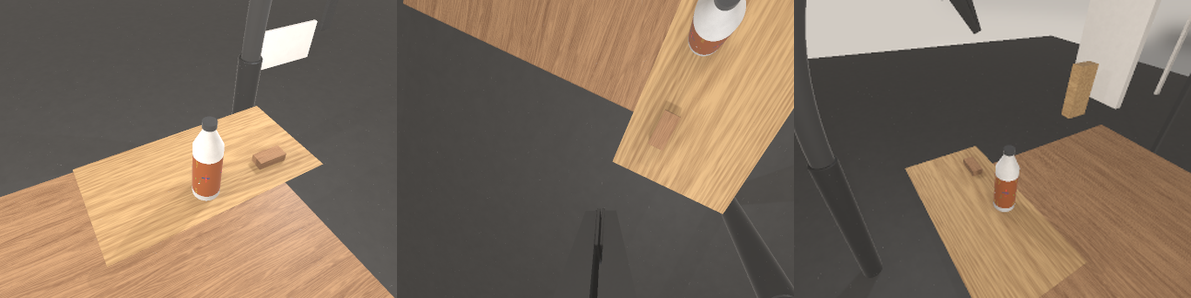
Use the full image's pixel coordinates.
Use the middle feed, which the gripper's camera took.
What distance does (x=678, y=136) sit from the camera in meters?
0.50

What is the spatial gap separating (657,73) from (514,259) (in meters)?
1.60

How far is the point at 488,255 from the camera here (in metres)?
1.68

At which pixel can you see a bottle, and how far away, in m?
(717, 15), 0.297 m

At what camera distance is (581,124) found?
1.29 meters

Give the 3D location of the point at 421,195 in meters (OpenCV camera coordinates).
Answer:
(-1.192, 0.330, 1.746)

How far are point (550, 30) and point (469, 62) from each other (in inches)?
41.88

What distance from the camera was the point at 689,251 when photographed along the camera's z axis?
1225 mm

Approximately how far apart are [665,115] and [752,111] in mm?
169

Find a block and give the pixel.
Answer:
(664, 130)

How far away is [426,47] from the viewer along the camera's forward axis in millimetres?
1486

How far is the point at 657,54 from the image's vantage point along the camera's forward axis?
19.30 inches

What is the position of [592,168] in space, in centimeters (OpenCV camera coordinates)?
(-0.7, 11.5, 131.3)

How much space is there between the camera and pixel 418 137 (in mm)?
1642

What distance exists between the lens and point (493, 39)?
59.6 centimetres
